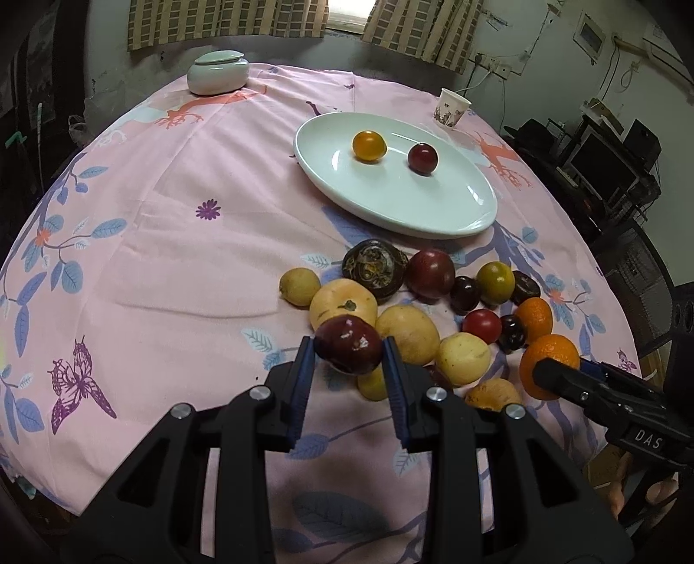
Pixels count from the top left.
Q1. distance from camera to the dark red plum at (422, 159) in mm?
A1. 306 mm

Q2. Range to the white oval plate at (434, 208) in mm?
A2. 284 mm

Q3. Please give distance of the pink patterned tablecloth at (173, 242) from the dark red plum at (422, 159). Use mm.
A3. 294 mm

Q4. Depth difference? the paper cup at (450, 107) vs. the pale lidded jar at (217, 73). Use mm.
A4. 86 mm

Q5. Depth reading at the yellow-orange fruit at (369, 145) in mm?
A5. 290 mm

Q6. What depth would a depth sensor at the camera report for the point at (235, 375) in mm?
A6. 146 mm

